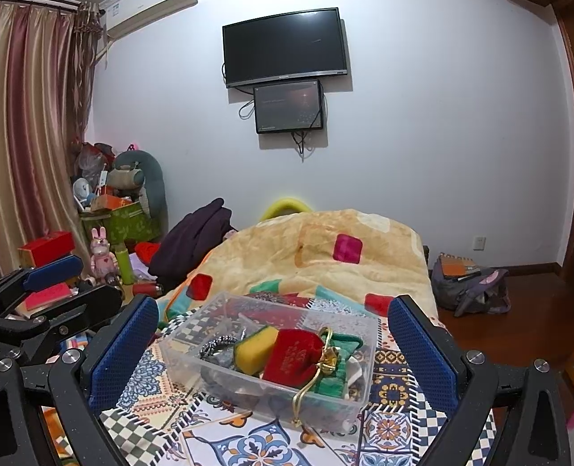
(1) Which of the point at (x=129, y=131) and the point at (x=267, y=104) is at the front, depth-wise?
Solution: the point at (x=267, y=104)
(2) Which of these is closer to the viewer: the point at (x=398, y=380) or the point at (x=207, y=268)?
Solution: the point at (x=398, y=380)
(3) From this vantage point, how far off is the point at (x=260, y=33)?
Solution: 1.33 m
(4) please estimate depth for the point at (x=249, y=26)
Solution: 1.32 m
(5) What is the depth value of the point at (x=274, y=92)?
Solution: 1.44 m
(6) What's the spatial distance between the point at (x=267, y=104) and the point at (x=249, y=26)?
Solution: 0.54 m
